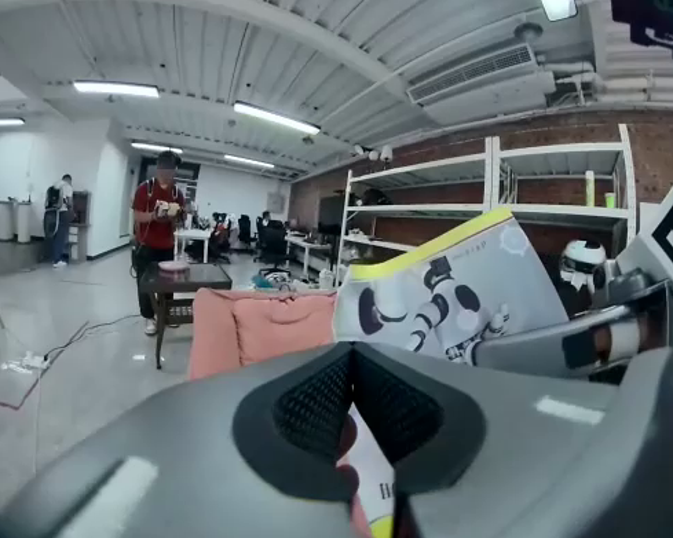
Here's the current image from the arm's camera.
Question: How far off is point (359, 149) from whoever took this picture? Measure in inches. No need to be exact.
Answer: 101 in

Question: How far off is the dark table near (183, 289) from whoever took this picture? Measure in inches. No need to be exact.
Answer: 48 in

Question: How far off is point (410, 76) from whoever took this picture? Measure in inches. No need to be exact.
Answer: 64 in

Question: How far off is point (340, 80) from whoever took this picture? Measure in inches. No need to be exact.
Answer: 75 in

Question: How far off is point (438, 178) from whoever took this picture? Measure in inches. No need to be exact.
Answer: 82 in

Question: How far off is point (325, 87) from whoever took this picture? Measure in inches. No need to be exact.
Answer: 81 in

